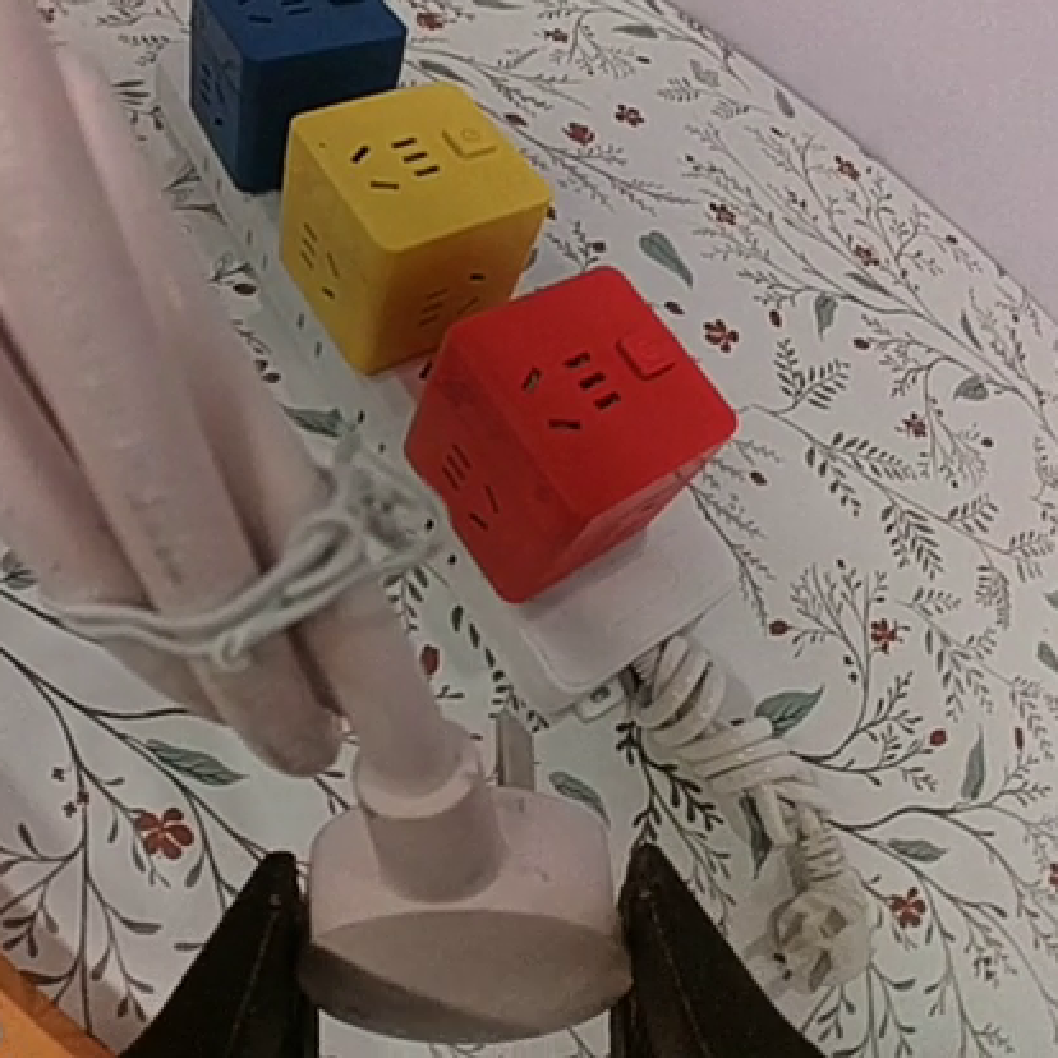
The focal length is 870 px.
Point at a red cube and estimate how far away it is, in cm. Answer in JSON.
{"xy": [563, 420], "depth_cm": 20.5}
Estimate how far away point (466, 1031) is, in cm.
8.0
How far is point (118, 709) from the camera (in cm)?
22.9
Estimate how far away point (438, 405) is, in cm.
22.6
